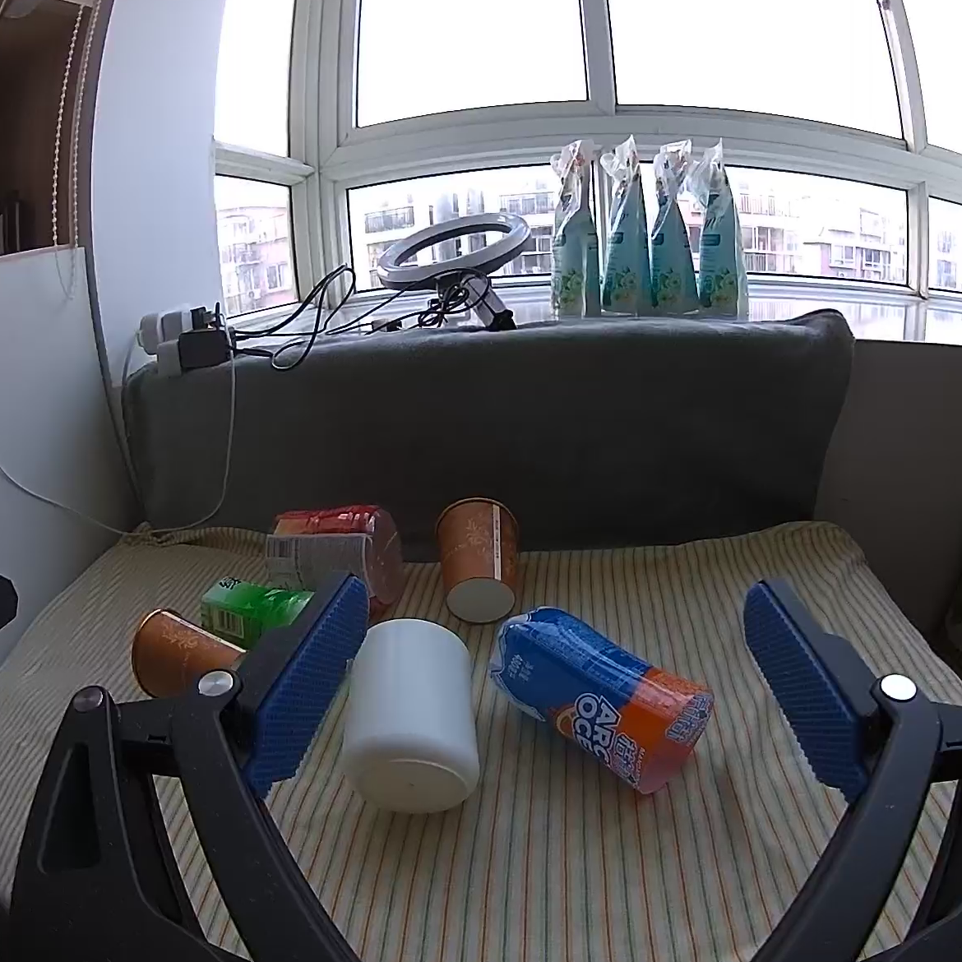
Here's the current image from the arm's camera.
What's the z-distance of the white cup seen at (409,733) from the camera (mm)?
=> Around 203mm.
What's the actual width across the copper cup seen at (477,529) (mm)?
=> Around 59mm.
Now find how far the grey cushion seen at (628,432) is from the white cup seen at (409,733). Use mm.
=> Around 332mm.
